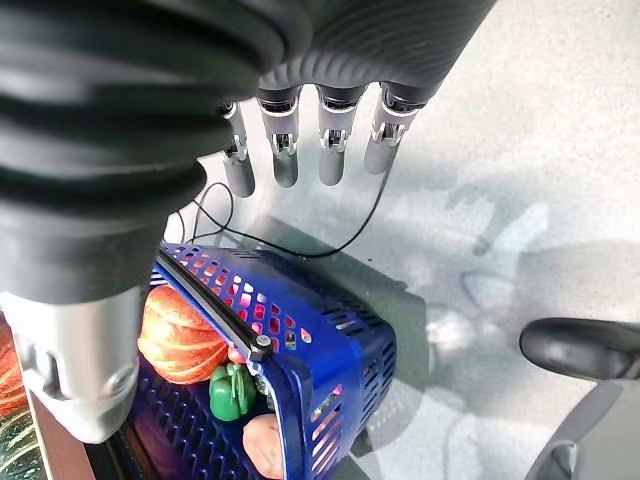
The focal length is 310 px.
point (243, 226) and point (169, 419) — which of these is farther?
point (243, 226)

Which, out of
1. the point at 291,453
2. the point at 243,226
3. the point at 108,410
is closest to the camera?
the point at 108,410

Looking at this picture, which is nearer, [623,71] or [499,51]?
[623,71]

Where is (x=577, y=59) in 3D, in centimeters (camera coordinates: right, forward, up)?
(36.5, 42.7, 27.0)

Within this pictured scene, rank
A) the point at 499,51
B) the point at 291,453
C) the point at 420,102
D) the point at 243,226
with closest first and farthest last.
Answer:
the point at 420,102
the point at 291,453
the point at 499,51
the point at 243,226

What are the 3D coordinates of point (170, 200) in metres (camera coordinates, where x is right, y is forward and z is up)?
(-0.026, 0.061, 0.011)

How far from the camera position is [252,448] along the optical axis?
45.4 centimetres

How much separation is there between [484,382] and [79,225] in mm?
592

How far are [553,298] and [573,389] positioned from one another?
0.128m

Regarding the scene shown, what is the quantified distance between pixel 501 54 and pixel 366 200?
0.292m

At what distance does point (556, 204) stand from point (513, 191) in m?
0.055

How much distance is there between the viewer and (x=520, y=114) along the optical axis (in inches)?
18.34

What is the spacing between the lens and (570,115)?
1.424ft

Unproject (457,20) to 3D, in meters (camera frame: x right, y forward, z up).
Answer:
(0.033, 0.070, 0.052)

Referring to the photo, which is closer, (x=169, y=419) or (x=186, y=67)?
(x=186, y=67)

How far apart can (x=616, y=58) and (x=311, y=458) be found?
600 millimetres

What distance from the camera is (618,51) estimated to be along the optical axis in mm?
402

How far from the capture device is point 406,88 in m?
0.107

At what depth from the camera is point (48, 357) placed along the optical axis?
65 mm

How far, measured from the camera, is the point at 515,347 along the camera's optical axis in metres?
0.483

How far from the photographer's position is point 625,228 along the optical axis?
405 millimetres

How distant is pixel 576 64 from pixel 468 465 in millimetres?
620

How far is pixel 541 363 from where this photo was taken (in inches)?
16.89
